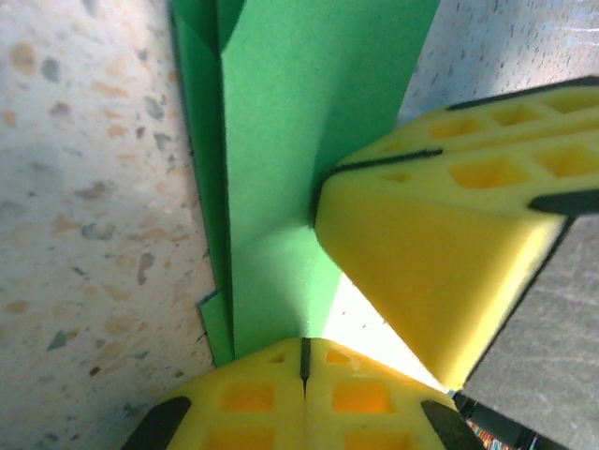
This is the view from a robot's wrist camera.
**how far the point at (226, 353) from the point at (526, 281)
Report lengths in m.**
0.055

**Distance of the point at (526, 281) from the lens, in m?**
0.048

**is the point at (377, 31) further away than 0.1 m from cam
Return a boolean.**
False

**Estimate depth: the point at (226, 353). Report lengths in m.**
0.074

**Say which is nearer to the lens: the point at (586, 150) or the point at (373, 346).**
point at (586, 150)

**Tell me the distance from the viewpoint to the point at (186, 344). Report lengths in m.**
0.065

